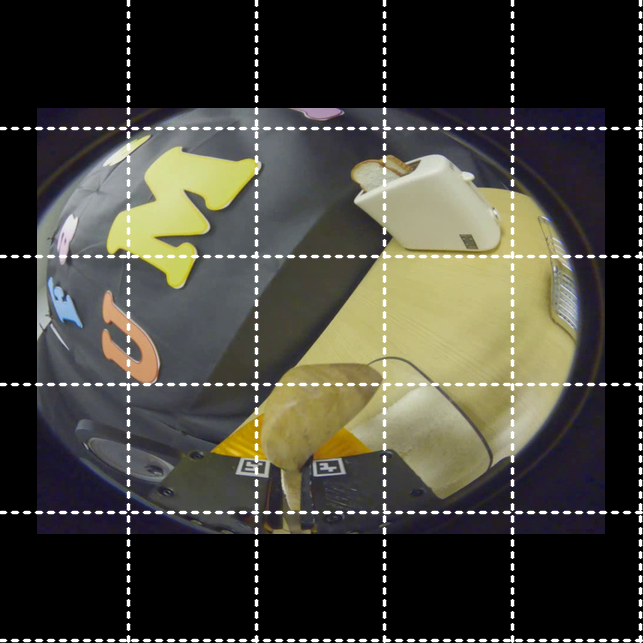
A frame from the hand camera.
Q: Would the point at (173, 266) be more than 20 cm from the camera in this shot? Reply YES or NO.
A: YES
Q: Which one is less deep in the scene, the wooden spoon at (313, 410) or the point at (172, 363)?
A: The wooden spoon at (313, 410), it seems.
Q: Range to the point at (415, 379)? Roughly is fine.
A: I'd estimate 23 cm.
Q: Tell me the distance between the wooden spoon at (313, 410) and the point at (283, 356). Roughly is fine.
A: My estimate is 46 cm.
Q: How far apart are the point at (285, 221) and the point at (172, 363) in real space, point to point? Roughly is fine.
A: Looks like 51 cm.
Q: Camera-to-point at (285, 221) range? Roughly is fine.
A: Close to 33 cm.
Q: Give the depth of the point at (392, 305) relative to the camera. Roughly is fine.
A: Looks like 35 cm.
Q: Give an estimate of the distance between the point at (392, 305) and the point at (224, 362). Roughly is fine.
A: That's roughly 43 cm.
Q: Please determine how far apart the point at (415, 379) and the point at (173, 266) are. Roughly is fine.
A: ~50 cm
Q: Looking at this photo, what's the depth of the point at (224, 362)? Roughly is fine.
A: The point at (224, 362) sits about 46 cm away.
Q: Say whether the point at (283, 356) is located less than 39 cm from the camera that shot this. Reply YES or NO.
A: NO
